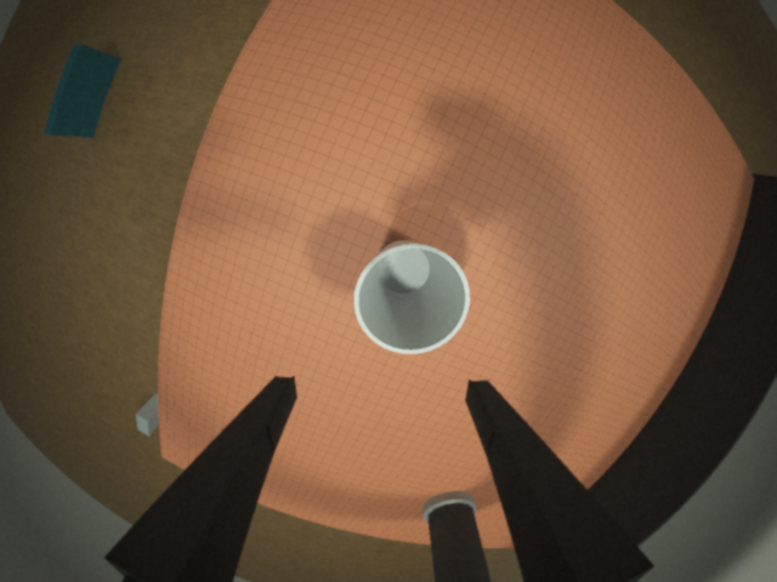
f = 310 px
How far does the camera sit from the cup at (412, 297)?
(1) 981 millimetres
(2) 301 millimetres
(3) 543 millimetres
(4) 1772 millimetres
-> 2
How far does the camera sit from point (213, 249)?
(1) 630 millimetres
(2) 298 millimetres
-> 2
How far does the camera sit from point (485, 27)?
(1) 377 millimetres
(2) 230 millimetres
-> 2
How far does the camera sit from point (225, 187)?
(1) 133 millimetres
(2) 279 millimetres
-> 2
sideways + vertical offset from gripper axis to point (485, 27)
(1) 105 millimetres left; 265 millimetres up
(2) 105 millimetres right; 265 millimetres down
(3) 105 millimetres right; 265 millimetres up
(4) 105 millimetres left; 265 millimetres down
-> 3
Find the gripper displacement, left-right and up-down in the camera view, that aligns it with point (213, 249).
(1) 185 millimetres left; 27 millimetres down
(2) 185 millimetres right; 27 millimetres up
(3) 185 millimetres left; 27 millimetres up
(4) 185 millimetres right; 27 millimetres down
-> 3
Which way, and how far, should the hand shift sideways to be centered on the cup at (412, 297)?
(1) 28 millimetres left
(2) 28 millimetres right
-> 2
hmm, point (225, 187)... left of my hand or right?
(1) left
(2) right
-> 1
